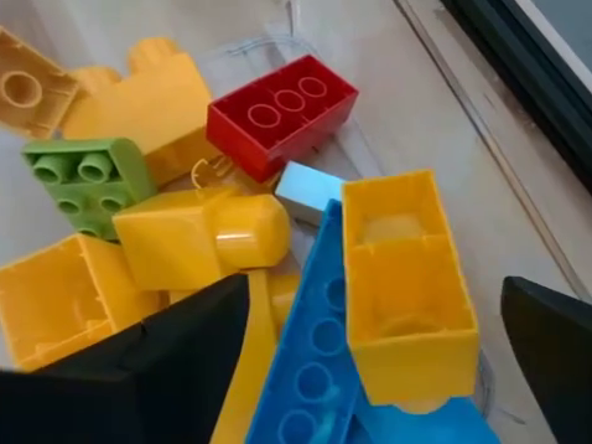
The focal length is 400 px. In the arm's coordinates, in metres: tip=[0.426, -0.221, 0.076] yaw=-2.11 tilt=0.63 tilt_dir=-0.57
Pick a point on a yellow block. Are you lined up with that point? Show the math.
Yellow block: pixel (400, 277)
Where the gripper would land if lowered straight down: (374, 294)
Error right in the image ≈ 0.008 m
Error up in the image ≈ 0.006 m
Image right, in the arm's axes = (cos(yaw), sin(yaw)) = (cos(-2.11), sin(-2.11)) = (-0.513, -0.858)
Image up, in the arm's axes = (-sin(yaw), cos(yaw)) = (0.858, -0.513)
Move = error right * image right + error up * image up = 0.008 * (-0.513, -0.858) + 0.006 * (0.858, -0.513) = (0.001, -0.010) m
Target = tip + move = (0.426, -0.221) + (0.001, -0.010) = (0.427, -0.231) m
Distance to move = sqrt(0.001^2 + (-0.010)^2) = 0.010 m
Lined up (within 0.02 m)? 0.010 < 0.02, so yes
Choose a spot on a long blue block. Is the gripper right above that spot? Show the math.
Long blue block: pixel (321, 357)
Where the gripper would land if lowered straight down: (374, 294)
Error right in the image ≈ -0.016 m
Error up in the image ≈ -0.019 m
Image right, in the arm's axes = (cos(yaw), sin(yaw)) = (cos(-2.11), sin(-2.11)) = (-0.513, -0.858)
Image up, in the arm's axes = (-sin(yaw), cos(yaw)) = (0.858, -0.513)
Move = error right * image right + error up * image up = -0.016 * (-0.513, -0.858) + (-0.019) * (0.858, -0.513) = (-0.008, 0.023) m
Target = tip + move = (0.426, -0.221) + (-0.008, 0.023) = (0.418, -0.198) m
Distance to move = sqrt((-0.008)^2 + 0.023^2) = 0.024 m
Lined up (within 0.02 m)? 0.024 >= 0.02, so no
